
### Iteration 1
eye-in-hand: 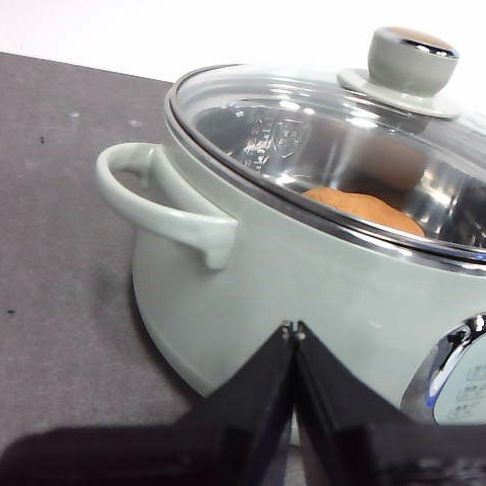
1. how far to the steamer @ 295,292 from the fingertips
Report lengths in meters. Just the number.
0.055

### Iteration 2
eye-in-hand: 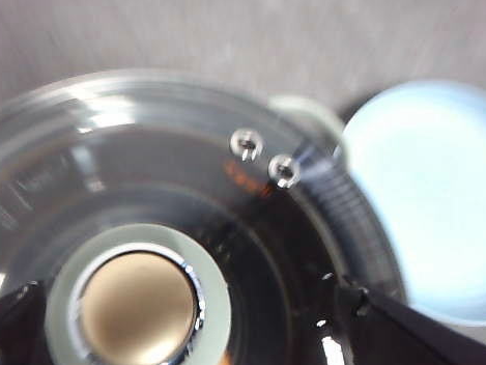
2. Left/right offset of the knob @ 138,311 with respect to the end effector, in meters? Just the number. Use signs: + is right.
-0.019
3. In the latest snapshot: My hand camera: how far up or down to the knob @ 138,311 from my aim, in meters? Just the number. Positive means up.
-0.022
